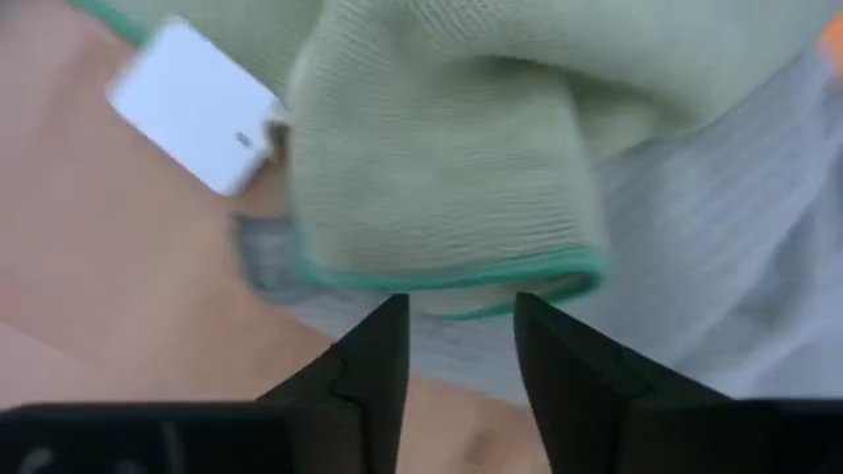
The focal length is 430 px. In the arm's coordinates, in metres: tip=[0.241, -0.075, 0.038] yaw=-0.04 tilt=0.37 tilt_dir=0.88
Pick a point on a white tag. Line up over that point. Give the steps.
White tag: at (189, 98)
Going straight down, the gripper lands at: (425, 287)
Error right in the image ~ -0.077 m
Error up in the image ~ 0.063 m
Image right, in the arm's axes = (cos(yaw), sin(yaw)) = (cos(-0.04), sin(-0.04)) = (0.999, -0.040)
Image up, in the arm's axes = (-sin(yaw), cos(yaw)) = (0.040, 0.999)
Move = error right * image right + error up * image up = -0.077 * (0.999, -0.040) + 0.063 * (0.040, 0.999) = (-0.074, 0.066) m
Goal = tip + move = (0.241, -0.075) + (-0.074, 0.066) = (0.167, -0.009) m
Length of the move = sqrt((-0.074)**2 + 0.066**2) = 0.099 m
Already lined up (within 0.02 m)? 0.099 >= 0.02, so no
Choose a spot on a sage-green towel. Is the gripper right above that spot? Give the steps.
Sage-green towel: at (461, 99)
Going straight down, the gripper lands at: (425, 287)
Error right in the image ~ 0.005 m
Error up in the image ~ 0.059 m
Image right, in the arm's axes = (cos(yaw), sin(yaw)) = (cos(-0.04), sin(-0.04)) = (0.999, -0.040)
Image up, in the arm's axes = (-sin(yaw), cos(yaw)) = (0.040, 0.999)
Move = error right * image right + error up * image up = 0.005 * (0.999, -0.040) + 0.059 * (0.040, 0.999) = (0.007, 0.059) m
Goal = tip + move = (0.241, -0.075) + (0.007, 0.059) = (0.248, -0.016) m
Length of the move = sqrt(0.007**2 + 0.059**2) = 0.059 m
Lined up (within 0.02 m)? 0.059 >= 0.02, so no
